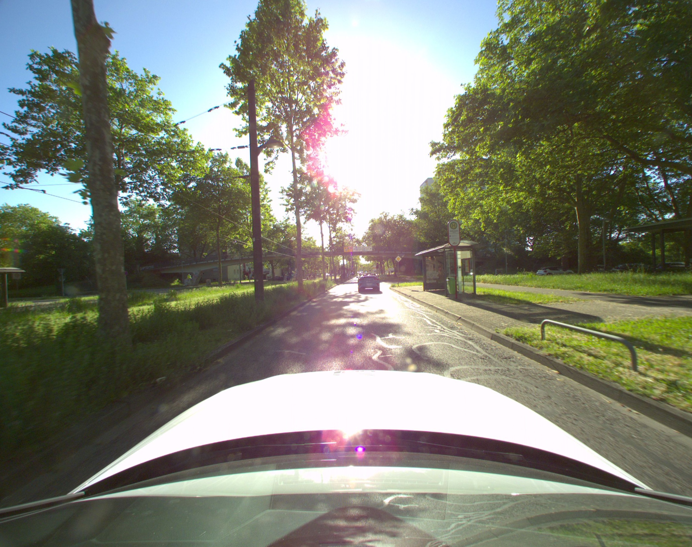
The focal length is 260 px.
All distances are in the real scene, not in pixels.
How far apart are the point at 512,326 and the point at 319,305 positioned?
817cm

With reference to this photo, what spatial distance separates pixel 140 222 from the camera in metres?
55.3

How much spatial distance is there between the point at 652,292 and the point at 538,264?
4493 centimetres

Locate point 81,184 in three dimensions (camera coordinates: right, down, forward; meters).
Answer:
(-3.97, -1.27, 3.82)

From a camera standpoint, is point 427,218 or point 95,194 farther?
point 427,218

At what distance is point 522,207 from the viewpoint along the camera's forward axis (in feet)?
96.7

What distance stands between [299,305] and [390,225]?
51617mm

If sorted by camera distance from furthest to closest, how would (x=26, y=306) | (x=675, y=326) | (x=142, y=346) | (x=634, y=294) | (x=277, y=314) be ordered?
(x=26, y=306), (x=634, y=294), (x=277, y=314), (x=675, y=326), (x=142, y=346)

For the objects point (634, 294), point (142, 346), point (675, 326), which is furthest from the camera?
point (634, 294)

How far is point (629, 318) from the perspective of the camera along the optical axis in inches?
234

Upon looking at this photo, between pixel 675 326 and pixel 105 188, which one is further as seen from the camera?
pixel 675 326

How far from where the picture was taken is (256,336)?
6.30 m

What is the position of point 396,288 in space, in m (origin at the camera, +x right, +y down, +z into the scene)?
(3.63, 1.29, 20.82)

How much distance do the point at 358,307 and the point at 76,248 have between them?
47.0 meters

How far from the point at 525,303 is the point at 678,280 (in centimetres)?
816

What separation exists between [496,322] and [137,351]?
23.6 feet

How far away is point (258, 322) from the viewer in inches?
291

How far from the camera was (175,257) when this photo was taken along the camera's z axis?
57.9 meters

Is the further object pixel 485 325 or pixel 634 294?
pixel 634 294

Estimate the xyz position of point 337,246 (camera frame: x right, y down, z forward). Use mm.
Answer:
(-3162, -5848, 59439)

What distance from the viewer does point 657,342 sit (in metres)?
4.26

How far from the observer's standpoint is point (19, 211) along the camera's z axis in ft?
175

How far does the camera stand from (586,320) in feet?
20.0
